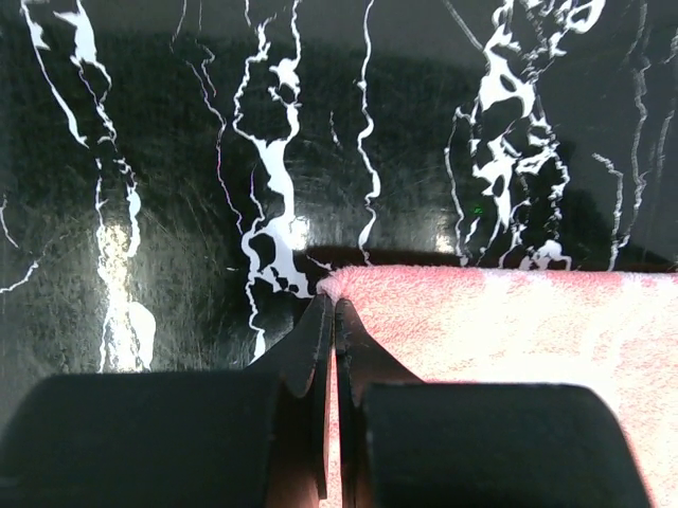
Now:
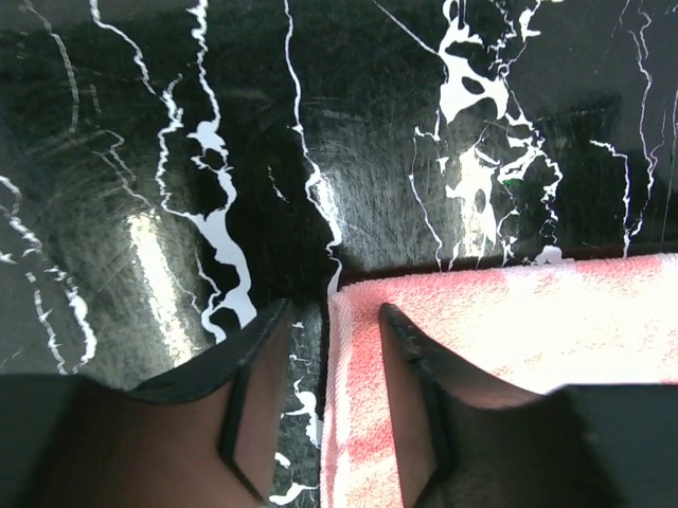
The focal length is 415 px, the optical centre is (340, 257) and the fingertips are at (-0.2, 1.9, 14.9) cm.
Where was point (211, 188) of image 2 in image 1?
[279, 119]
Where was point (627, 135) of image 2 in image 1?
[624, 156]
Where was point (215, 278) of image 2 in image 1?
[263, 204]
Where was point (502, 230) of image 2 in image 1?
[515, 216]
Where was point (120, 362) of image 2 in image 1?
[156, 267]
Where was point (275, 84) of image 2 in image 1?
[352, 42]
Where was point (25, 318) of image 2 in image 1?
[86, 203]
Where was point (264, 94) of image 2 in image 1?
[340, 48]
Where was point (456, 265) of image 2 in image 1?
[472, 239]
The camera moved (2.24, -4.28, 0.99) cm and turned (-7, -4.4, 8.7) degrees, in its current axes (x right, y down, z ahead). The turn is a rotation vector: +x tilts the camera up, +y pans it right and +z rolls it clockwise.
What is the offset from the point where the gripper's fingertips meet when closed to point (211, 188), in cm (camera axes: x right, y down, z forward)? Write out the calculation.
In image 1: (279, 119)
Lens distortion: small
Without the rotation = (279, 119) rotated by (7, 4.4, -8.7) degrees = (284, 71)
Disparity in y = 71 - 188 = -117 px
Pixels from centre = 71 - 257 = -186 px
Depth = (focal length * move down - pixels from centre * move ahead) / disparity = (415 * (-4.28) - (-186) * 0.99) / (-117) = (-1776.2 - (-184.14)) / (-117) = -1592.06 / (-117) = 13.6 cm
Right of the camera = (x - centre x) * depth / focal length = (211 - 340) * 13.6 / 415 = -4.2 cm
Down from the camera = (y - centre y) * depth / focal length = (188 - 257) * 13.6 / 415 = -2.3 cm
Offset = (right, down, depth) - fingertips = (-4.2, -2.3, 13.6) - (-0.2, 1.9, 14.9) = (-4.0, -4.2, -1.3) cm
If I closed now, would that point be between the fingertips? no
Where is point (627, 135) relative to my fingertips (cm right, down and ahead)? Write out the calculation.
In image 1: (624, 156)
Lens distortion: small
Without the rotation = (624, 156) rotated by (7, 4.4, -8.7) degrees = (663, 43)
Disparity in y = 43 - 135 = -92 px
Pixels from centre = 43 - 257 = -214 px
Depth = (focal length * move down - pixels from centre * move ahead) / disparity = (415 * (-4.28) - (-214) * 0.99) / (-92) = (-1776.2 - (-211.86)) / (-92) = -1564.34 / (-92) = 17.0 cm
Right of the camera ≈ 11.9 cm
Down from the camera ≈ -5.1 cm
Offset = (right, down, depth) - fingertips = (11.9, -5.1, 17.0) - (-0.2, 1.9, 14.9) = (12.1, -7.0, 2.1) cm
If I closed now, would that point be between the fingertips? no
